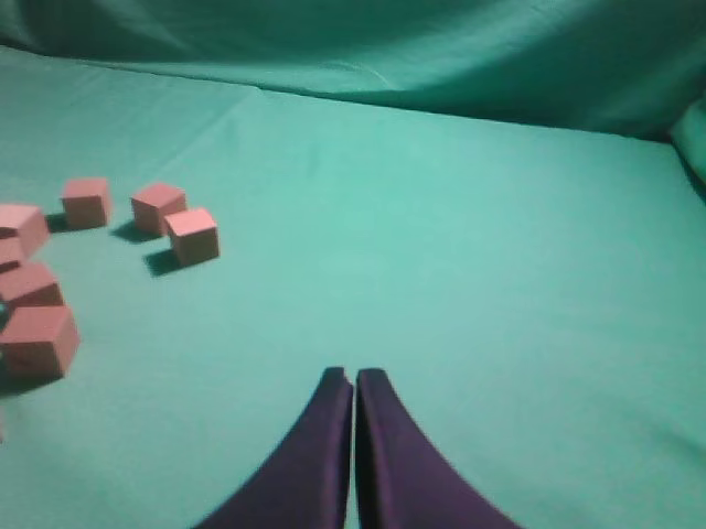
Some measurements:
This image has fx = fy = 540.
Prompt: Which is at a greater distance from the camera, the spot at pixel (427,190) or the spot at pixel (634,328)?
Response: Looks like the spot at pixel (427,190).

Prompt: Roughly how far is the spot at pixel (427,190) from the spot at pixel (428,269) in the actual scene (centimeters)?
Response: Somewhere around 12.9 cm.

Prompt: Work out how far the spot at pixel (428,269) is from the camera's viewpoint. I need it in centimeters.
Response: It's about 41.0 cm away.

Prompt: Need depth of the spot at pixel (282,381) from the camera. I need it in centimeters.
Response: About 31.0 cm.

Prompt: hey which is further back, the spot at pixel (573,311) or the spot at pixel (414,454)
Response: That would be the spot at pixel (573,311).

